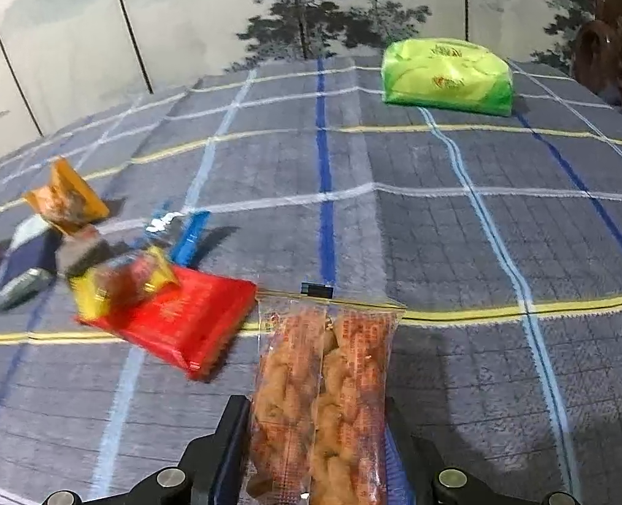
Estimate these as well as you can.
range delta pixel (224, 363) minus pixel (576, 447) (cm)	5.8
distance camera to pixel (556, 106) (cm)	36.5
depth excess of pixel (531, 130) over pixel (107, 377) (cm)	14.1
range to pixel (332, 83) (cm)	44.9
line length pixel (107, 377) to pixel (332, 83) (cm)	41.7
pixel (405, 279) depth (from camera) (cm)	19.5
